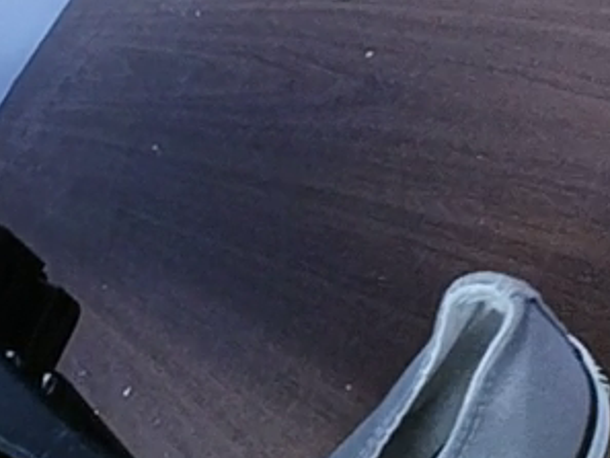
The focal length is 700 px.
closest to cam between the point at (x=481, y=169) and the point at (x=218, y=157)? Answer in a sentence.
The nearer to the camera, of the point at (x=481, y=169) and the point at (x=218, y=157), is the point at (x=481, y=169).
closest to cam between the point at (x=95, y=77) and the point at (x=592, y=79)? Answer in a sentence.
The nearer to the camera, of the point at (x=95, y=77) and the point at (x=592, y=79), is the point at (x=592, y=79).
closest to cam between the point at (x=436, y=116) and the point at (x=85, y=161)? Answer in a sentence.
The nearer to the camera, of the point at (x=436, y=116) and the point at (x=85, y=161), is the point at (x=436, y=116).
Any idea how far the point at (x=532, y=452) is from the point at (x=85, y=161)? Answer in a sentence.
The straight-line distance between the point at (x=532, y=452) and the point at (x=85, y=161) is 36.5 cm.
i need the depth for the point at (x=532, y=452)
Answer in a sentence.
The camera is separated from the point at (x=532, y=452) by 16.1 cm.
